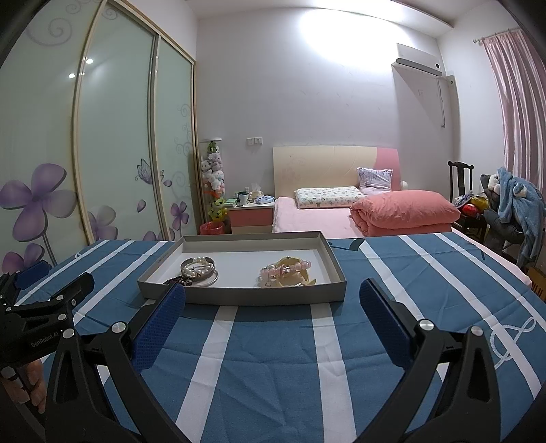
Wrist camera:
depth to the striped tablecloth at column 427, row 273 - 30 cm
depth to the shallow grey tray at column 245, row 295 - 27 cm
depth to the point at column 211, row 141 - 207 cm
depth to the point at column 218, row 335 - 23 cm
